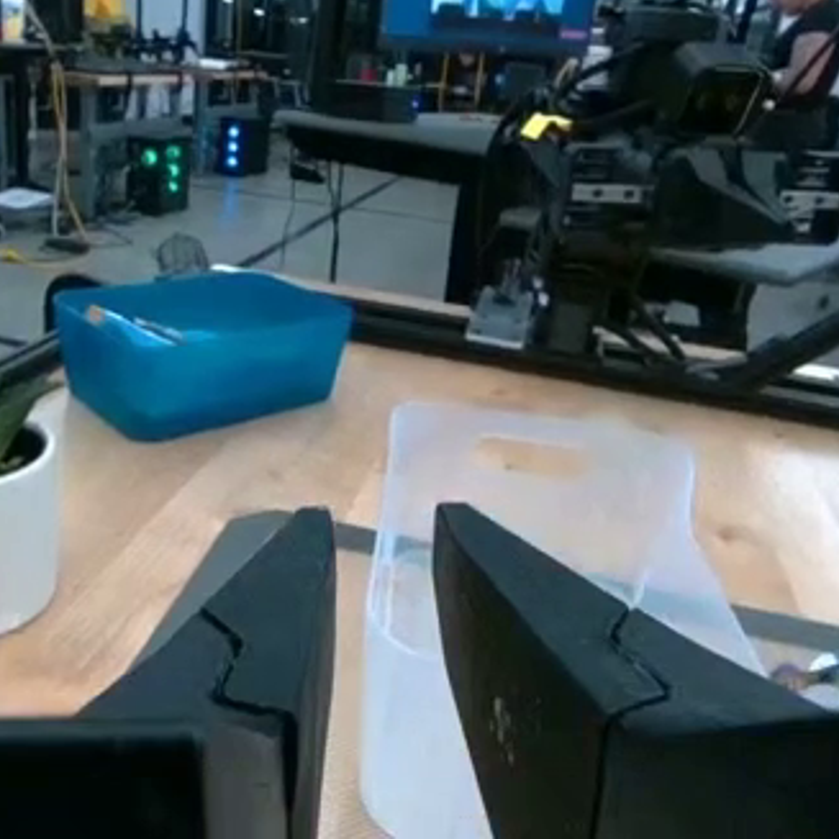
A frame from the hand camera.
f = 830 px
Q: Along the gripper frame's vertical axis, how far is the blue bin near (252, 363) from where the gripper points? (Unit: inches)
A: The gripper should go 4.7 inches down.
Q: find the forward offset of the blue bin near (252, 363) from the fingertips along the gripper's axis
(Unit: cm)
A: Around 43.0 centimetres forward.
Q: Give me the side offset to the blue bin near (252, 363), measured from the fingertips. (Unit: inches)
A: Close to 1.8 inches to the left.
